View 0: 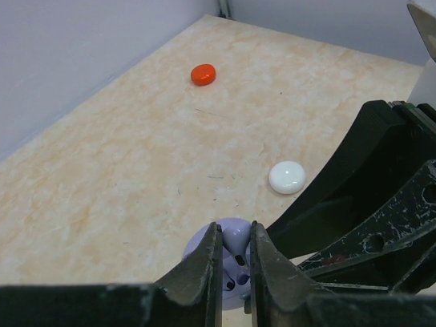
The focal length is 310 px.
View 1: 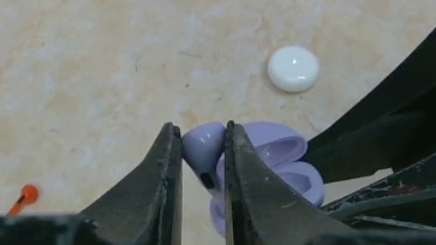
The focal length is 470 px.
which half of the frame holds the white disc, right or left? Right.
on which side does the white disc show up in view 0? Right.
